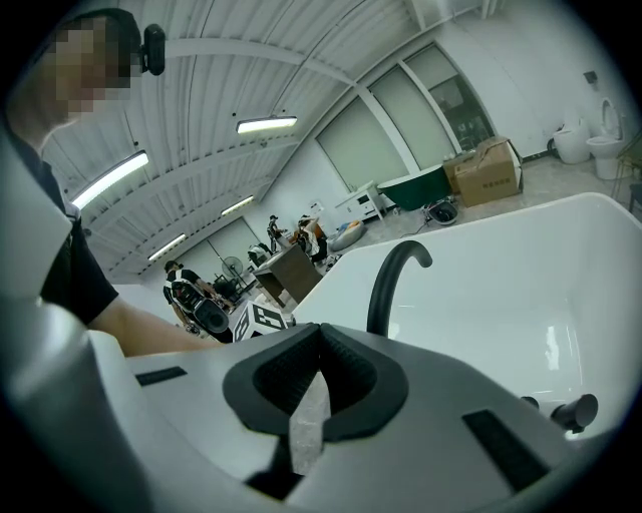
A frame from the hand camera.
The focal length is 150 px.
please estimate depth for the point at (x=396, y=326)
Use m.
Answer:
~0.887m
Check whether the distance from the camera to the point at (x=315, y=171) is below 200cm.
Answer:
no
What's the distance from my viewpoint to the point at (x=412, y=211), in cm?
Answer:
~250.2cm
